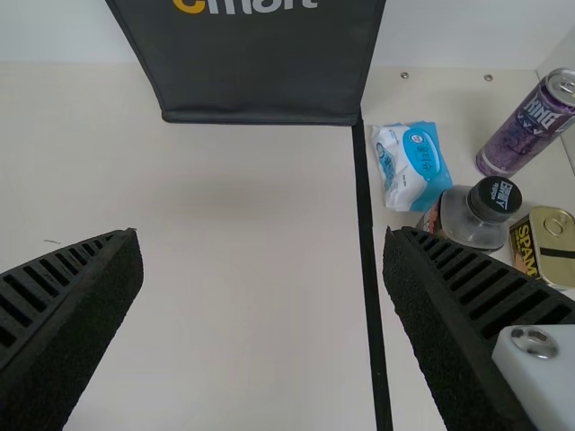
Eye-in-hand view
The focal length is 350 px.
In camera coordinates, the dark-lidded bottle at (x=472, y=216) has a depth of 0.33 m.
The camera's distance to the wipes pack at (x=413, y=165) comes out to 0.45 m.
Measured from the camera, the closer of the purple can at (x=530, y=126) and the spot at pixel (x=501, y=83) is the purple can at (x=530, y=126).
The picture puts the gold tin at (x=544, y=247) at a depth of 0.42 m.
